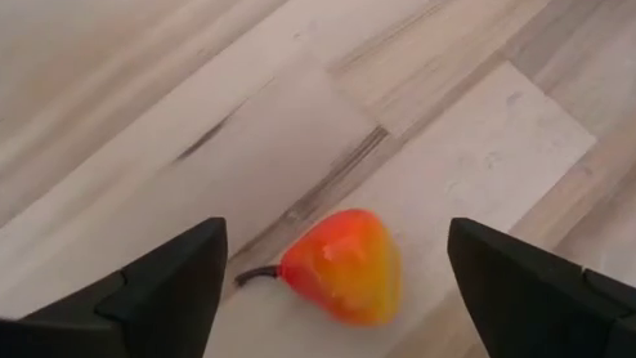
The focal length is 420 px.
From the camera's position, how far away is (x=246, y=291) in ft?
0.404

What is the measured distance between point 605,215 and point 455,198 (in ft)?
0.157

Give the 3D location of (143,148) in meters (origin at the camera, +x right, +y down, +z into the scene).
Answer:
(-0.057, -0.010, 0.132)

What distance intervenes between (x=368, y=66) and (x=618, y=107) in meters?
0.086

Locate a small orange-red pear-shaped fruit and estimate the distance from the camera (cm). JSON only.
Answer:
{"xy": [340, 267], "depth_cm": 10.9}

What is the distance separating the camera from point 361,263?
11.0cm

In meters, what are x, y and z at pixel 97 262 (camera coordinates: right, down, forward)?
(-0.067, 0.025, 0.123)

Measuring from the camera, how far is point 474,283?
0.315 ft

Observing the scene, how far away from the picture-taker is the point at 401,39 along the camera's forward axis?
146mm

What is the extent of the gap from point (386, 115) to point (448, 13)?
47mm

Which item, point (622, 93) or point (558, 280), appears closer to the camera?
point (558, 280)

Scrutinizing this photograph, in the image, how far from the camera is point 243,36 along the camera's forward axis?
14.4cm

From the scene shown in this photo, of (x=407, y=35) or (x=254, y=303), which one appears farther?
(x=407, y=35)

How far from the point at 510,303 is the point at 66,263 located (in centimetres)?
12.0

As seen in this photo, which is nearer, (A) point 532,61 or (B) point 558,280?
(B) point 558,280

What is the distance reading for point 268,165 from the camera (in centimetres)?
13.3

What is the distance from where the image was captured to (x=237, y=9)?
14.6 cm

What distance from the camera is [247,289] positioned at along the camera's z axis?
12.3cm
